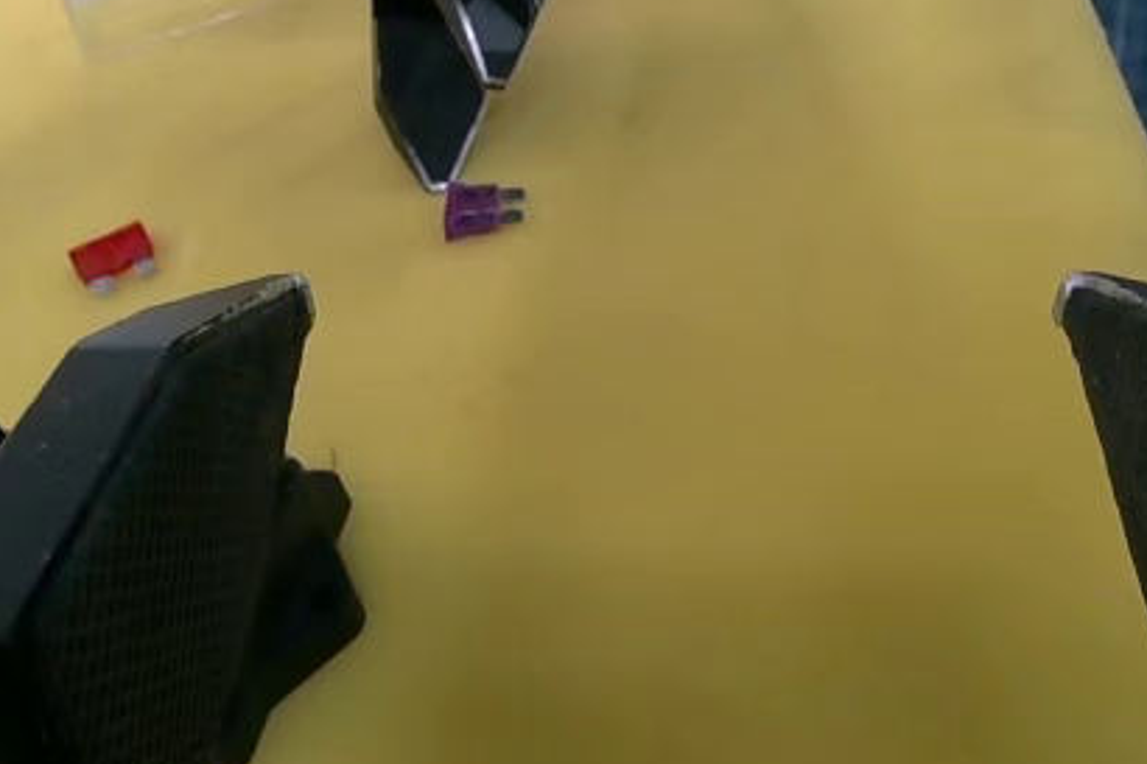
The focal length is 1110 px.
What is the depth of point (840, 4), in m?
0.319
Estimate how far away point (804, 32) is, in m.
0.310
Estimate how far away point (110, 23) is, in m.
0.371
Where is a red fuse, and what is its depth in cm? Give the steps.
Position in the image: (104, 258)
Opposite edges: (79, 275), (152, 244)
Size in the image = √((152 - 79)² + (275 - 244)²) = 79 px
Real size ≈ 1.8 cm
Distance from the camera = focal length × real size / size in the image = 1110 × 1.8 / 79 = 25.3 cm
